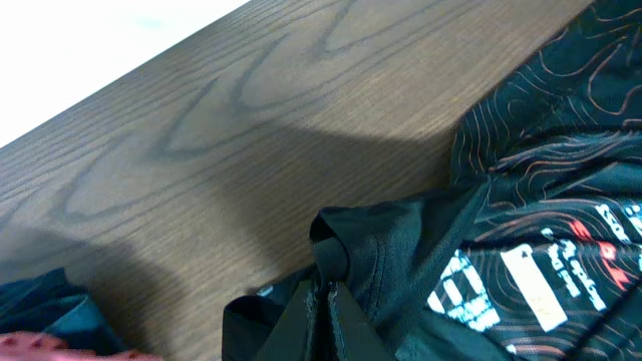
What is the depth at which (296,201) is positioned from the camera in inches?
12.65

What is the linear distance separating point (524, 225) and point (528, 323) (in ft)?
0.280

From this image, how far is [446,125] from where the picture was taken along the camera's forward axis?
0.340 meters

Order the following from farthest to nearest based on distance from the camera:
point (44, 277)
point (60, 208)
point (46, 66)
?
1. point (60, 208)
2. point (46, 66)
3. point (44, 277)

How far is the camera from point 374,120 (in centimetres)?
34.1

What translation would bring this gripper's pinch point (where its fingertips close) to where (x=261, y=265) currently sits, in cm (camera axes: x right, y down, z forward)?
(-5.7, 4.5, 21.1)

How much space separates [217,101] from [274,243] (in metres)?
0.163

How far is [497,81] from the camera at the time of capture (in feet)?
1.154

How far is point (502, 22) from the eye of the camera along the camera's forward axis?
36.9 centimetres

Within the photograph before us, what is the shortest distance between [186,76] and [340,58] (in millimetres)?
170

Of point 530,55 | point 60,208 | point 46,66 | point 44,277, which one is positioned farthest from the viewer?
point 530,55

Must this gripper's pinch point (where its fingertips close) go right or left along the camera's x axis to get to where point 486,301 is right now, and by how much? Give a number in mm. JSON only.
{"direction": "right", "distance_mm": 144}

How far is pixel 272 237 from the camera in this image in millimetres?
313

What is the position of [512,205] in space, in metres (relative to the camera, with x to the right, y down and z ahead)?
(0.176, 0.022, 0.302)

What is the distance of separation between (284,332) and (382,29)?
0.373 m

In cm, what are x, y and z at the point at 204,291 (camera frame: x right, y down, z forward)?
(-11.0, 10.1, 30.1)

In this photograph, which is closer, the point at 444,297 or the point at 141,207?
the point at 444,297

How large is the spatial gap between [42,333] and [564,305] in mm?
401

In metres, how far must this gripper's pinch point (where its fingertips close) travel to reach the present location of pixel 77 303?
0.226

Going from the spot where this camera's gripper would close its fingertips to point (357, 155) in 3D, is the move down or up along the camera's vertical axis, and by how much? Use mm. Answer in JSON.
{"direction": "up", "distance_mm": 60}

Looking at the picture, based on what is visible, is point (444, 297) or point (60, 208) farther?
point (60, 208)

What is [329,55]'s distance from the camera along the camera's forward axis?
1.179ft

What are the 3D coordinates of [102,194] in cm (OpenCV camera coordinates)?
(-22.1, 1.2, 32.4)

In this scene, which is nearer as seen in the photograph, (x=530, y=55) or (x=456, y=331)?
(x=456, y=331)

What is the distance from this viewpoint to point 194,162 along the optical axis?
33.1 cm

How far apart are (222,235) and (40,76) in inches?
8.72

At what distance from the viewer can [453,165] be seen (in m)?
0.323
